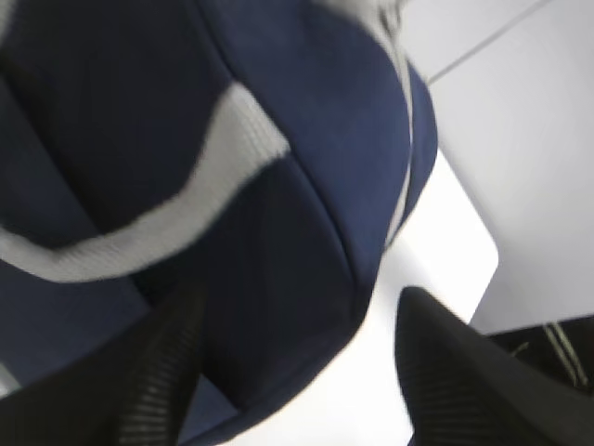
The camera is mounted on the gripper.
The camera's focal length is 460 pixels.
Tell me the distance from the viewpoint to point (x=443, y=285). about 0.490 metres
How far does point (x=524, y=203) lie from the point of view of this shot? about 0.660 metres
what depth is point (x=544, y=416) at about 0.064 metres
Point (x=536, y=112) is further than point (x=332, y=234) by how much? about 0.485 metres
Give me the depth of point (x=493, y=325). about 0.762 metres
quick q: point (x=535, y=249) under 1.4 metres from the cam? yes
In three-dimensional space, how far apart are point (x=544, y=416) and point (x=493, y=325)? about 0.774 metres
